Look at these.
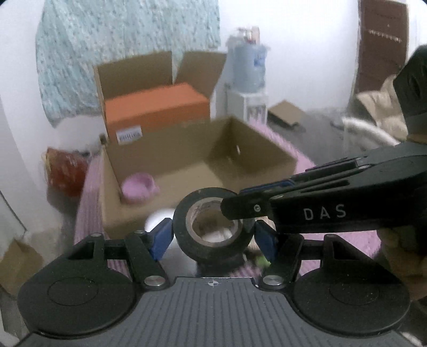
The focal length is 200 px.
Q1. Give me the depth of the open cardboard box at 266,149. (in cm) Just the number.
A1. 38

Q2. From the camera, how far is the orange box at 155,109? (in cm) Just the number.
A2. 70

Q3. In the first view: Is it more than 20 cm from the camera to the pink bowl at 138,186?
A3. yep

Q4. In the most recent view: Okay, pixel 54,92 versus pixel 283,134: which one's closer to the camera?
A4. pixel 54,92

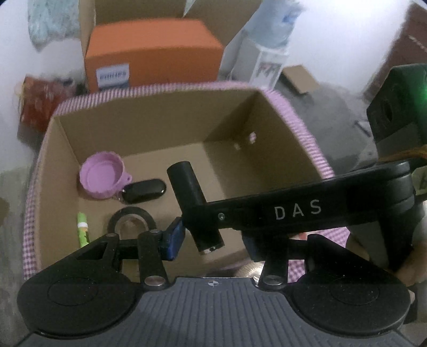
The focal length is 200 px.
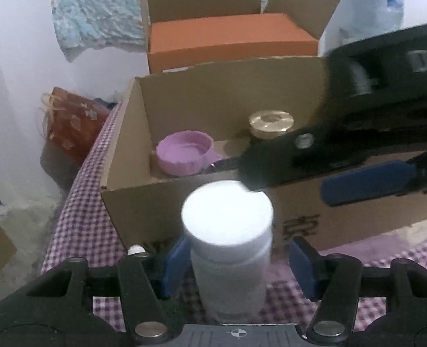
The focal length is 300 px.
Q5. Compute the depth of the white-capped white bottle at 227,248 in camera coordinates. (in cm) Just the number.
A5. 14

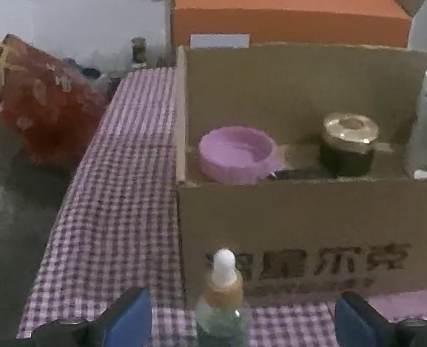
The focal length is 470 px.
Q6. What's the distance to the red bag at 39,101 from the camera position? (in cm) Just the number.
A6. 103

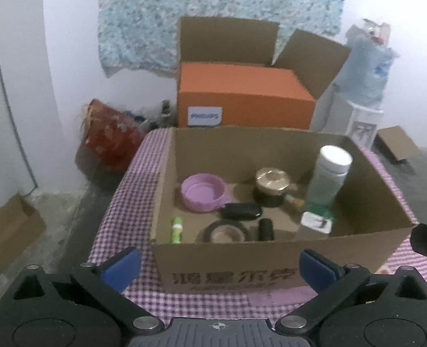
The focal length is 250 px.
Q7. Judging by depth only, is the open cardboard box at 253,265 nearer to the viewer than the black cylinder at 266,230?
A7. yep

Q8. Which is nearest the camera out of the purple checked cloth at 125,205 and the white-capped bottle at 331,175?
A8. white-capped bottle

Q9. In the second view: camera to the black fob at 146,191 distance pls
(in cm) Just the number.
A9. 27

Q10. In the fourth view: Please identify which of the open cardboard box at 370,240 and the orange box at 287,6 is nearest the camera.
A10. open cardboard box

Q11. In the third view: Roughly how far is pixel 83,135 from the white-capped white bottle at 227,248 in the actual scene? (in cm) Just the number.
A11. 96

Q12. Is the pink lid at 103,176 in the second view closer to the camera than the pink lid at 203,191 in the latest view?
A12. yep

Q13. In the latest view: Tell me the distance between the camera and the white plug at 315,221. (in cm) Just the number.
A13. 32

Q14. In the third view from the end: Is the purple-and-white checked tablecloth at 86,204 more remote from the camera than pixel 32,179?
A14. nope

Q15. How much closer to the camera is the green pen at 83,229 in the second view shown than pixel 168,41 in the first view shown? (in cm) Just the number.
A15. 94

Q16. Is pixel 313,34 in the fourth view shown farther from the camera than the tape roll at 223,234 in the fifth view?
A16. yep

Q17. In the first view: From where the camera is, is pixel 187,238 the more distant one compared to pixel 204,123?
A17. nope

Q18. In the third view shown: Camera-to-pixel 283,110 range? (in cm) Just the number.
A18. 40

